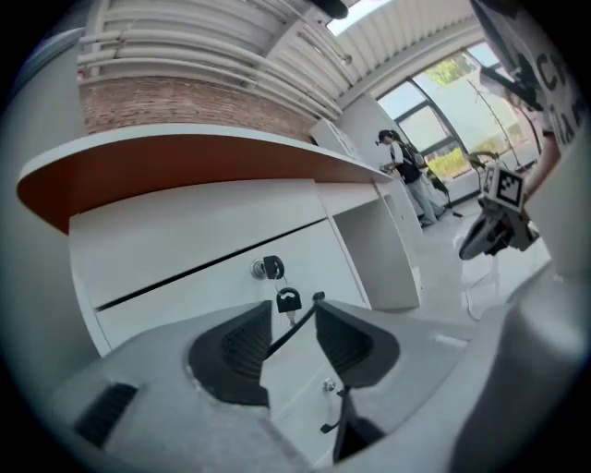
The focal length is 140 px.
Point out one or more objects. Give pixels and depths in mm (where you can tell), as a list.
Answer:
- black fob (287, 300)
- lock (258, 269): 128 mm
- black handle (283, 336): 120 mm

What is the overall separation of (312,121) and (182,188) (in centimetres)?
291.1

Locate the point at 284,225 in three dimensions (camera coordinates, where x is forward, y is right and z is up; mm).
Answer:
(171, -15, 8)

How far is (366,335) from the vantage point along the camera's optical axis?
55 mm

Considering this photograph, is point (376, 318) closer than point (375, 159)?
Yes

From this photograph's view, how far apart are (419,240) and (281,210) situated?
1.636m

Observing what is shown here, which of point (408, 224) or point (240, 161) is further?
point (408, 224)

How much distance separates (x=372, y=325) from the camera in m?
0.062

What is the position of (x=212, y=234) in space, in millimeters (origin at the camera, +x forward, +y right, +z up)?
(115, -76, -2)

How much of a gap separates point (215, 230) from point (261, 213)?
0.055 metres

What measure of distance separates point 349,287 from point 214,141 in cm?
25.7

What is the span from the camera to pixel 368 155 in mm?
2309

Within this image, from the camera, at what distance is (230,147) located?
99mm

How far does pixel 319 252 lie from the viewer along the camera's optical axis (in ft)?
0.641

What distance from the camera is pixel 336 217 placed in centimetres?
80.4

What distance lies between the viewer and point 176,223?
0.319 ft

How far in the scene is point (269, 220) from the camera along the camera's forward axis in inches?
6.25

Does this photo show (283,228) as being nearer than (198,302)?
No
